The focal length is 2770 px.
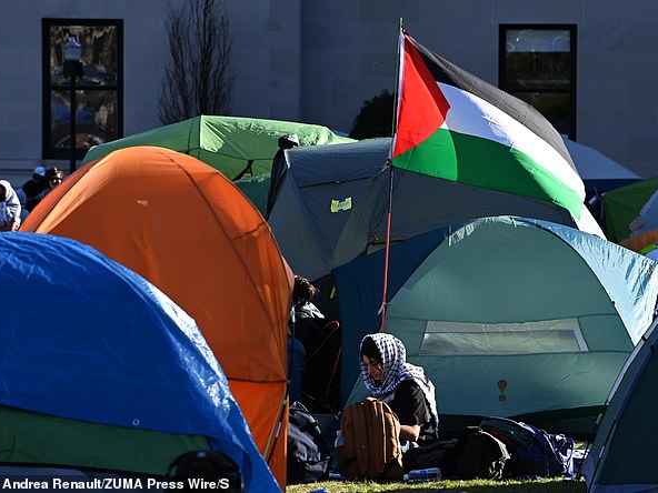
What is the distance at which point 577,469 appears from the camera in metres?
15.6

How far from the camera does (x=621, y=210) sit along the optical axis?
3402cm

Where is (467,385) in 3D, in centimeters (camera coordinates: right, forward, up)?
(89, 1773, -89)

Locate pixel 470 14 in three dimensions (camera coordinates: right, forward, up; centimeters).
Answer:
(229, 4478, 374)

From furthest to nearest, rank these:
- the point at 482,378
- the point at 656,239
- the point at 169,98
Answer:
the point at 169,98
the point at 656,239
the point at 482,378

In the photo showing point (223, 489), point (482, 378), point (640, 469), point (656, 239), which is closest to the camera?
point (223, 489)

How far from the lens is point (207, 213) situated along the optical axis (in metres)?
15.5

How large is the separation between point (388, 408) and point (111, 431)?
14.0 feet

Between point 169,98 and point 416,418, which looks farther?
point 169,98

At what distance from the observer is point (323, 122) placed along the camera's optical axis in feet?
147

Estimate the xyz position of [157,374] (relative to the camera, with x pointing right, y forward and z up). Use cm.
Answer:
(-69, 1110, -51)

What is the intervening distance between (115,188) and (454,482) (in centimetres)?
267

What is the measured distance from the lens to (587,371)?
17.7 metres

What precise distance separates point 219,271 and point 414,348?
337 centimetres

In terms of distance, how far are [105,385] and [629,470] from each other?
363 centimetres

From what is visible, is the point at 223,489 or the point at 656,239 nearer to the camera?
the point at 223,489

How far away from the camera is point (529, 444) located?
1551 centimetres

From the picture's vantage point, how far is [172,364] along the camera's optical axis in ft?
36.7

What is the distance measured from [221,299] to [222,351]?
0.48 m

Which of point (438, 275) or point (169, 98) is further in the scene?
point (169, 98)

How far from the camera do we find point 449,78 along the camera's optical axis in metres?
18.7

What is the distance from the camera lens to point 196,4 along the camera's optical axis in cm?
4291

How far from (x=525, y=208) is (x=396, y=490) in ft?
24.6
